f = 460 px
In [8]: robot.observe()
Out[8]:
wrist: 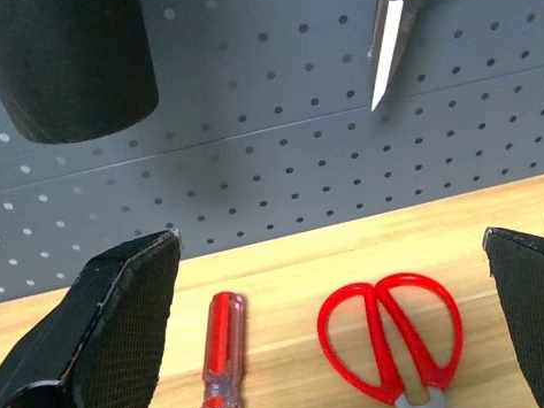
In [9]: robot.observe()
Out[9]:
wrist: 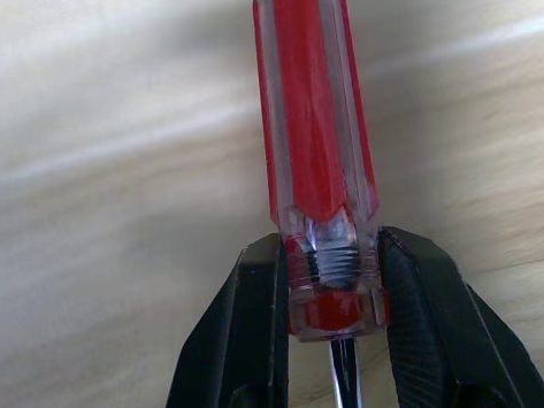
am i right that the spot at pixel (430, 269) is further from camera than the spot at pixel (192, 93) No.
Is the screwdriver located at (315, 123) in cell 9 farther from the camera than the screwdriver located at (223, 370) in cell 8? No.
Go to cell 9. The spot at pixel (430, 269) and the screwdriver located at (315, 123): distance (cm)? Approx. 3.7 centimetres.
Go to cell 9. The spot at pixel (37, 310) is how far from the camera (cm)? Approx. 11.8 centimetres.
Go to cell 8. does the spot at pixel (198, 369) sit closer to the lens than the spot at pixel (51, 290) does Yes.
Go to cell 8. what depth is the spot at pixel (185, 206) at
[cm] Approx. 33.8 centimetres.
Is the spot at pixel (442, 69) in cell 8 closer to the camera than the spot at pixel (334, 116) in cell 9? No.
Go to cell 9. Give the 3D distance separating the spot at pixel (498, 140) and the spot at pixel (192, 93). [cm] Approx. 7.9 centimetres.
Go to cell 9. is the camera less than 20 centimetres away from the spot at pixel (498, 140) Yes.
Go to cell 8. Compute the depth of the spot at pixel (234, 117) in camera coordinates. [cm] Approx. 29.7 centimetres.
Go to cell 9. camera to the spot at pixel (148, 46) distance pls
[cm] Approx. 12.7 centimetres.
